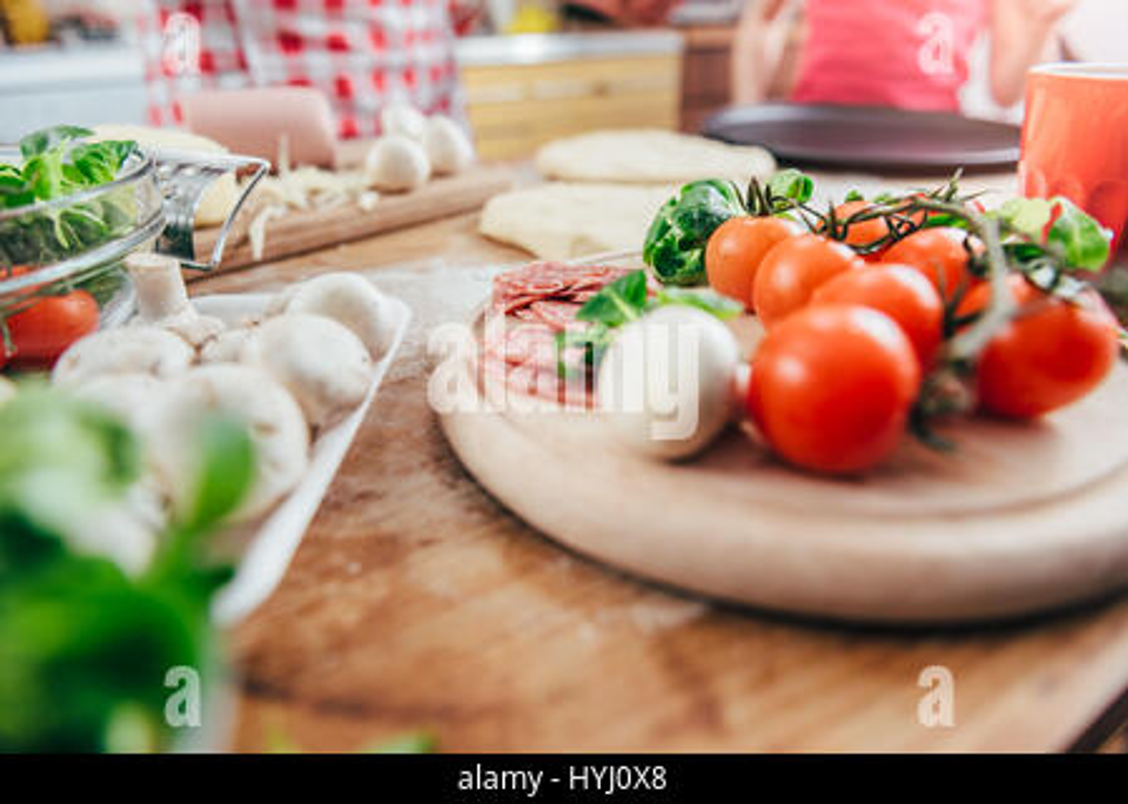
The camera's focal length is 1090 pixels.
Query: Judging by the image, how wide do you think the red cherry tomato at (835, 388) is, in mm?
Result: 49 millimetres
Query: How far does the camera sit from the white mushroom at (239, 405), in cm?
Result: 31.9 centimetres
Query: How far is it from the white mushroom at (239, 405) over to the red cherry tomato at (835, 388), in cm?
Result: 17.3 centimetres
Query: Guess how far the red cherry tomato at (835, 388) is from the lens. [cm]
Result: 31.4 centimetres
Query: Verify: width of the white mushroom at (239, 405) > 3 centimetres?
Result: yes
